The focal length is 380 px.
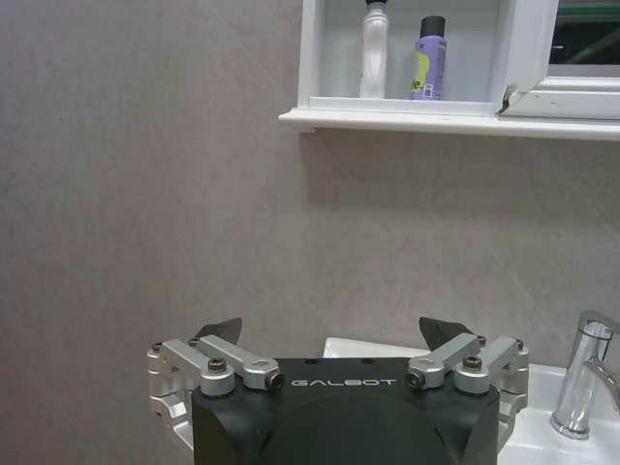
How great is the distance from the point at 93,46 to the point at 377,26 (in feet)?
1.699

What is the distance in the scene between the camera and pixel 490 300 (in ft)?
2.083

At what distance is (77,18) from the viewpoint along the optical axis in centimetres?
68.2

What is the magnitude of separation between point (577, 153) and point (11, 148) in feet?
3.351

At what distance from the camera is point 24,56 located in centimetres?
70.8

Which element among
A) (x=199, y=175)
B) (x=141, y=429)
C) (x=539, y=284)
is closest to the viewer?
(x=539, y=284)

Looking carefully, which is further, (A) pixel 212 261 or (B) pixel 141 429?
(B) pixel 141 429

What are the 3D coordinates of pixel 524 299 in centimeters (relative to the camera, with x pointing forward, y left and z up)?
(62.5, -35.2, -10.3)

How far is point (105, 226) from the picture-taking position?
74.1 centimetres

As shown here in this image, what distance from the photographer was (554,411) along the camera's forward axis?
0.589 metres

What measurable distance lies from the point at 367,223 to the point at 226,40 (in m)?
0.399

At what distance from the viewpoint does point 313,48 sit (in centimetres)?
54.1

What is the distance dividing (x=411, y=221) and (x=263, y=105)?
12.71 inches

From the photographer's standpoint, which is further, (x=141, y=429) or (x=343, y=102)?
(x=141, y=429)

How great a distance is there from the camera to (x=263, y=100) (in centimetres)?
65.3

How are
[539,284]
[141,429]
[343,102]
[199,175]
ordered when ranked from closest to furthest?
[343,102] → [539,284] → [199,175] → [141,429]

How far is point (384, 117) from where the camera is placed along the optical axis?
0.512 meters

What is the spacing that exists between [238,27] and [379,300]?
0.530 m

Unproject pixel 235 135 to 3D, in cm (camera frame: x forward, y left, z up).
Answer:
(67.0, 13.6, 18.2)

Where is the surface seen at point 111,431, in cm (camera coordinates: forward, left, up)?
(82.3, 44.1, -42.6)

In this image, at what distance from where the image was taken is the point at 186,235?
0.717 m

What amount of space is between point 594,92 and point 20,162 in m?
0.972

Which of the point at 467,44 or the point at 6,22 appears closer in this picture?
the point at 467,44
